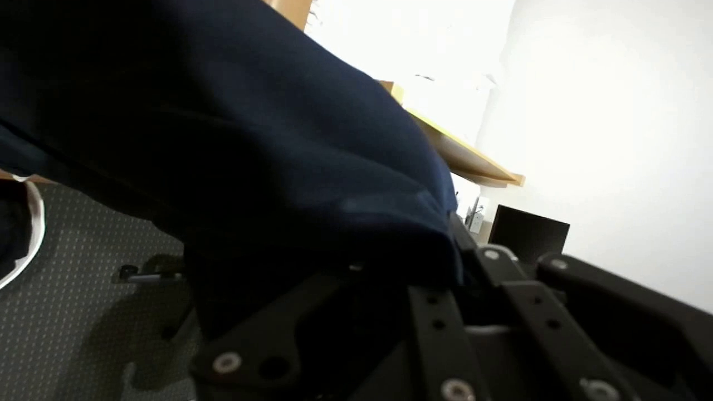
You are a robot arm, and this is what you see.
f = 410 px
- Is the distance from the camera to point (663, 319) greater than the distance to point (19, 255)? Reply YES or NO.
- NO
- distance camera point (340, 24)
- Estimated at 153.7 cm.
- Does point (419, 350) fall at a range of less than 10 cm from the camera? Reply YES or NO.
- YES
- i need the depth for point (614, 218)
- Depth: 177.2 cm.
- checking depth order, point (517, 328) or point (624, 267) nearer the camera?
- Point (517, 328) is nearer.
